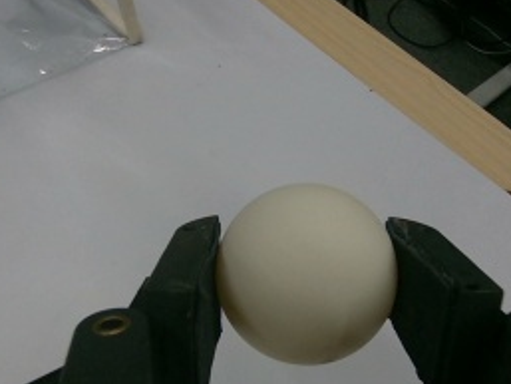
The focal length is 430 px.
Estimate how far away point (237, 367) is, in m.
0.214
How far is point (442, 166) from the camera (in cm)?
30.6
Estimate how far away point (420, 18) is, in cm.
152.6
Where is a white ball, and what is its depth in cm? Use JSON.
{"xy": [305, 263], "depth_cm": 8.0}
